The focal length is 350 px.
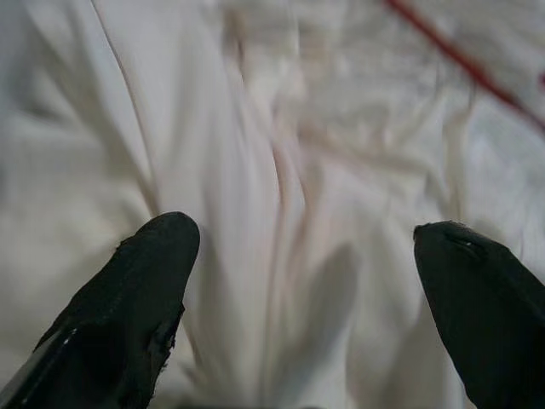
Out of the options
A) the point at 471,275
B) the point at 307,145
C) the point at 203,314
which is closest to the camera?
the point at 471,275

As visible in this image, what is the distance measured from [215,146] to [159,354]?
7.3 cm

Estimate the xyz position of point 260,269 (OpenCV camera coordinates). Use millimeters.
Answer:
(-5, 22, 118)

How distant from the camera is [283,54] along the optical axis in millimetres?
208

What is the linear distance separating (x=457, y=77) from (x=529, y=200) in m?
0.09

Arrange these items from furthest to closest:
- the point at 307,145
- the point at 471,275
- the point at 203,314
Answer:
the point at 307,145
the point at 203,314
the point at 471,275

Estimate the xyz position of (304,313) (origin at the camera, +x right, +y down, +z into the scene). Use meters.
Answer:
(0.011, 0.039, 0.125)

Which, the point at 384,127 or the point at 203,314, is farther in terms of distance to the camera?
the point at 384,127

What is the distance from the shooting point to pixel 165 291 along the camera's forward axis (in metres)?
0.08

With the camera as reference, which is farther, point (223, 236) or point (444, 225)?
point (223, 236)

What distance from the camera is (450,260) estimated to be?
82mm

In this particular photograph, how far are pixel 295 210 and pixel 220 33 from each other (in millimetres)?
117

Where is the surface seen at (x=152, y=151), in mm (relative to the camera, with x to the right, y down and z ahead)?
(-42, -19, 118)

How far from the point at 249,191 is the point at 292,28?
13.6 centimetres

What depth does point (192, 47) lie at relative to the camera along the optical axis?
5.69 inches

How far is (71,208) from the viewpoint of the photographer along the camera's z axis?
4.71 inches

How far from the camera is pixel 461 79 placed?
214mm

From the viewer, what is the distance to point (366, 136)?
0.642 feet

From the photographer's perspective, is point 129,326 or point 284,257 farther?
point 284,257

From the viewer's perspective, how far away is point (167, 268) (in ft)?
0.27

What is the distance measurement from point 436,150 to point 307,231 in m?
0.10

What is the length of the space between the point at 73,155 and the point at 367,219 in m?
0.12

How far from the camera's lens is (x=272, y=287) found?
0.399 feet
